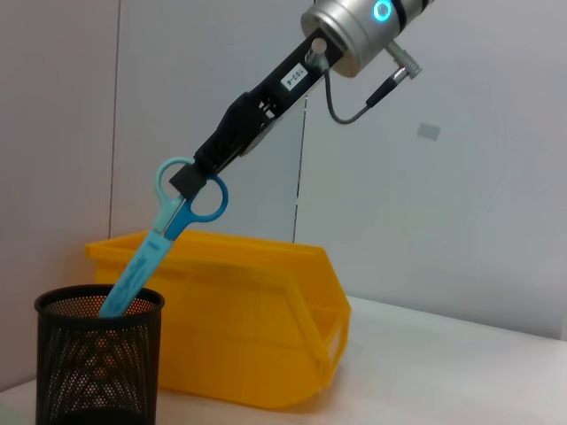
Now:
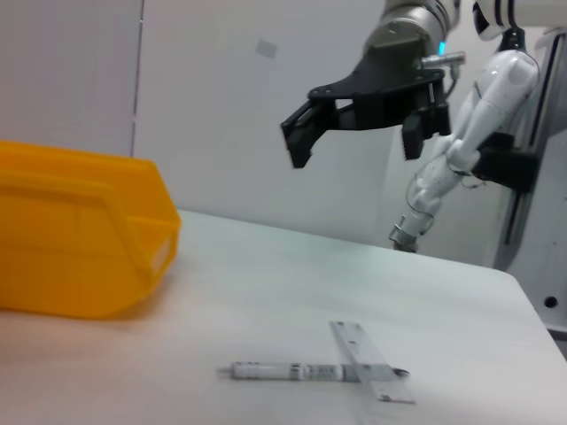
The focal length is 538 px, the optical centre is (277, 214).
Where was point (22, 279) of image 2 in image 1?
[206, 365]
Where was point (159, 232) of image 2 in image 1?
[330, 320]
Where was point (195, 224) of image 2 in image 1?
[359, 310]
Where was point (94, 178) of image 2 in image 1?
[268, 265]
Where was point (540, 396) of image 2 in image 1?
out of view
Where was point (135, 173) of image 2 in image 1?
[306, 259]
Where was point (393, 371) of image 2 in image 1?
out of view
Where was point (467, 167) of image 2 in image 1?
out of view
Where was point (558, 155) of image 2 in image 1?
out of view
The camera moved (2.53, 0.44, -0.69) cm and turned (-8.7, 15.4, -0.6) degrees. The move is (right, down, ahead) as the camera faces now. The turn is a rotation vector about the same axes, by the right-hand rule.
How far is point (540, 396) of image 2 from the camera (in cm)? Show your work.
Same point in image 1: out of view, so can't triangulate
Depth by eye ≈ 43.4 cm
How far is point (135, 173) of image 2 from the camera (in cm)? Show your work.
Same point in image 1: (306, 259)
Lens distortion: small
With the camera's turn undone = (306, 259) rotated by (8.7, -15.4, 0.6) degrees = (159, 176)
Parallax in x = 159 − 135 = 24 px
Pixels from centre = 159 − 277 = -118 px
Depth = (focal length × move right − pixels from centre × move ahead) / parallax = (538 × 2.53 − (-118) × (-0.69)) / 24 = (1361.14 − 81.42) / 24 = 1279.72 / 24 = 53.3 cm
